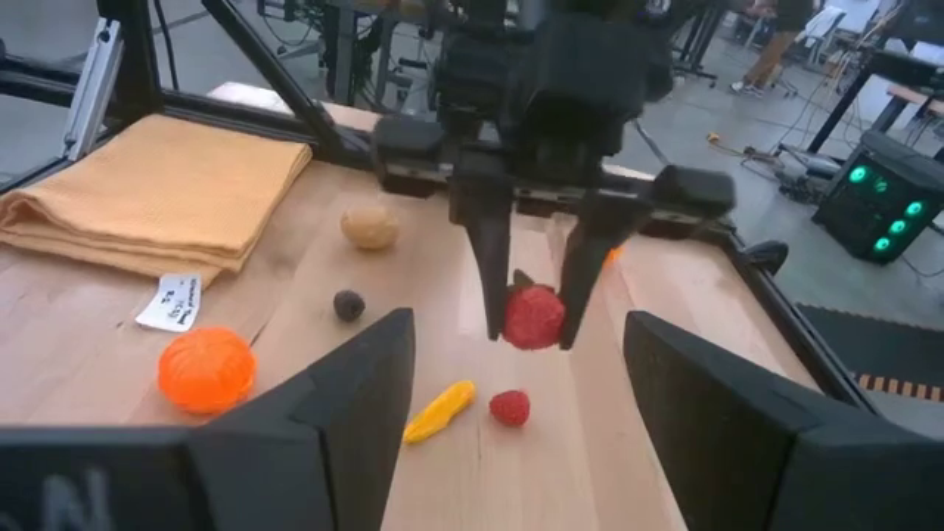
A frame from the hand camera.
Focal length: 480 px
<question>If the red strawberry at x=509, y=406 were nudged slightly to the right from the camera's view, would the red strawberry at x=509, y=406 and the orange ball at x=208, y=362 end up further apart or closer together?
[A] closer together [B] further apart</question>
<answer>B</answer>
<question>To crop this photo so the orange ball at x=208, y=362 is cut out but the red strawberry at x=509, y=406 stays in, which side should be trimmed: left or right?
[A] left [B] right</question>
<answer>A</answer>
